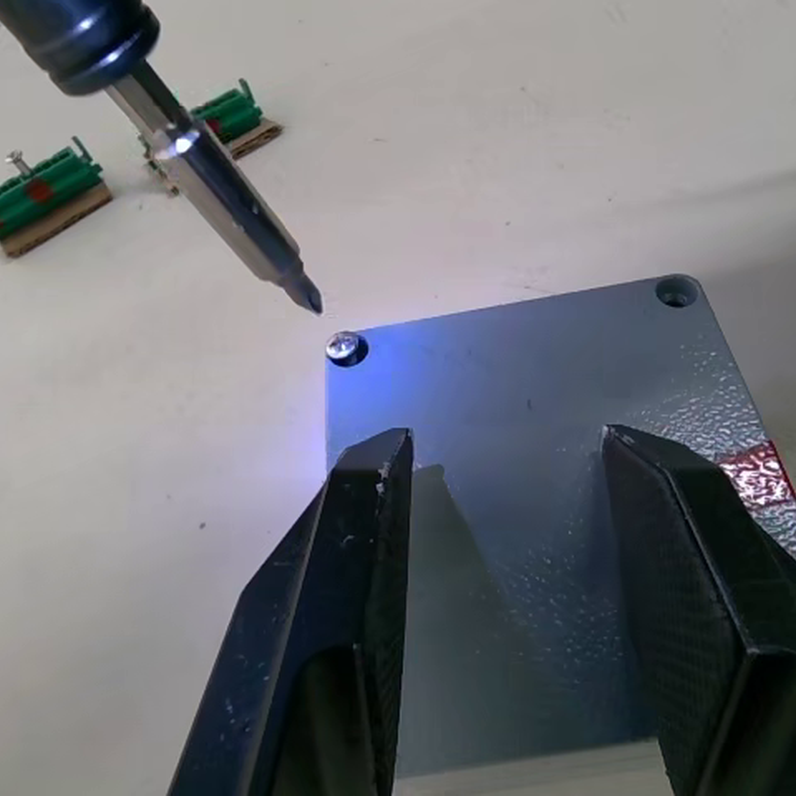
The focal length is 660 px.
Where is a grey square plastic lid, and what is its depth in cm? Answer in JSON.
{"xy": [519, 667], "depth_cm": 8.9}
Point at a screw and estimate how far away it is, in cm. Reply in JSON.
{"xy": [347, 349], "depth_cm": 12.2}
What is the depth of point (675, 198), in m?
0.21
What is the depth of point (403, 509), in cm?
8.6
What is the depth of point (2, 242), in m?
0.25
